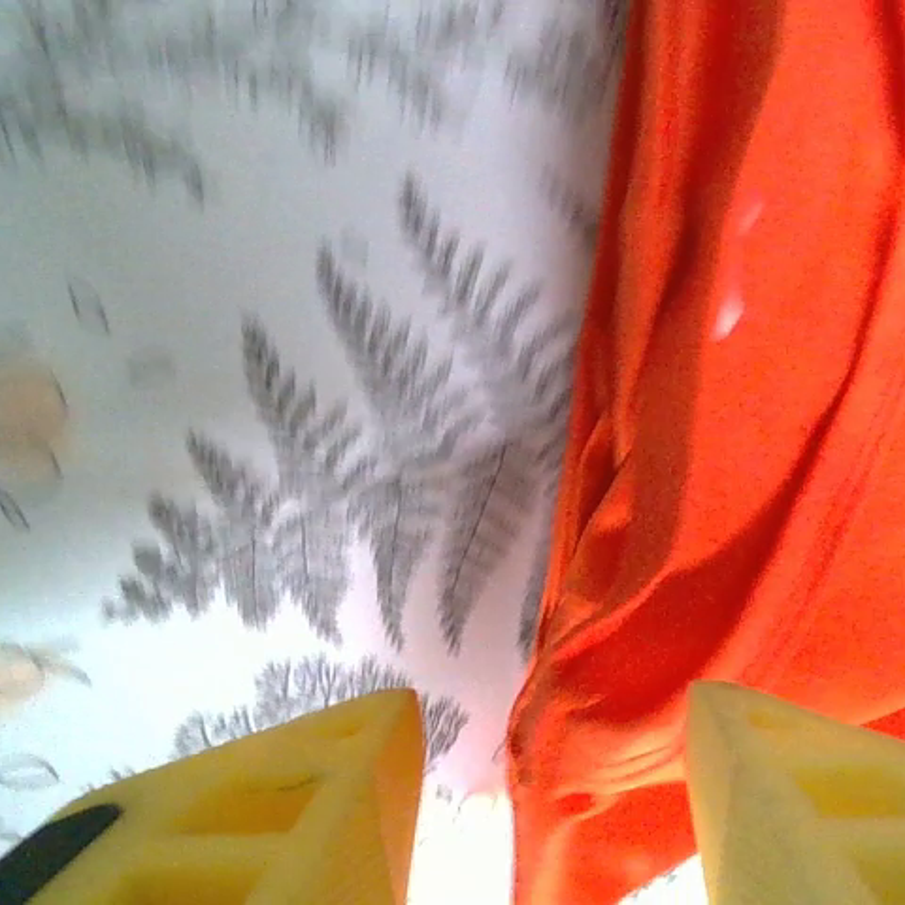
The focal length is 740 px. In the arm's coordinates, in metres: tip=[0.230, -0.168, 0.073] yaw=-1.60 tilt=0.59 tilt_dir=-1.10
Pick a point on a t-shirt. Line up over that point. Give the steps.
T-shirt: at (838, 378)
Going straight down, the gripper lands at: (399, 582)
Gap right in the picture ≈ 0.095 m
Gap up in the picture ≈ 0.037 m
Picture right, in the arm's axes = (cos(yaw), sin(yaw)) = (cos(-1.60), sin(-1.60)) = (-0.029, -1.000)
Picture up, in the arm's axes = (-sin(yaw), cos(yaw)) = (1.000, -0.029)
Move = gap right × picture right + gap up × picture up = 0.095 × (-0.029, -1.000) + 0.037 × (1.000, -0.029) = (0.034, -0.096) m
Target = tip + move = (0.230, -0.168) + (0.034, -0.096) = (0.264, -0.264) m
Distance to move = √(0.034² + (-0.096)²) = 0.102 m
Lined up before moving (within 0.02 m)? 0.102 ≥ 0.02, so no
